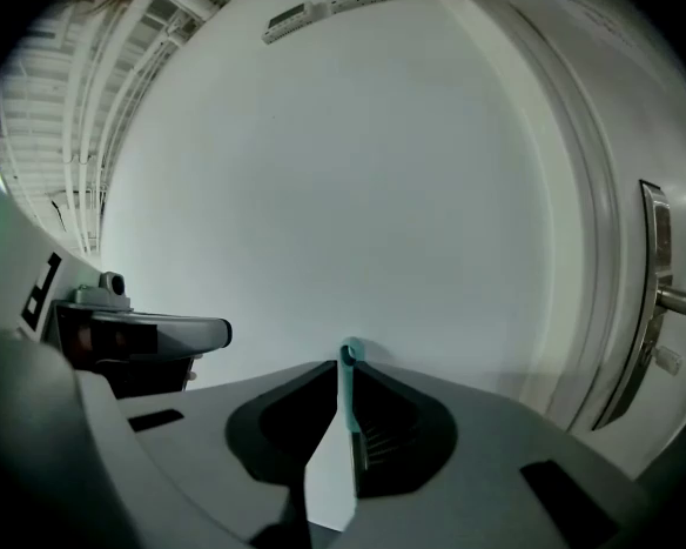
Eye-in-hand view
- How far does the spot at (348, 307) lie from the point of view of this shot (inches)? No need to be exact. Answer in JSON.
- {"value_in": 6}
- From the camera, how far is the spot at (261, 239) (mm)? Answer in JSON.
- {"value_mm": 187}
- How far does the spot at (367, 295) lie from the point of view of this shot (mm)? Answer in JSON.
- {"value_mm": 155}
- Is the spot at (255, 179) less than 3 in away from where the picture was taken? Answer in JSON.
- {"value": false}
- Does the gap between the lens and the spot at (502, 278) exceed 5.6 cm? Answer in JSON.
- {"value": true}
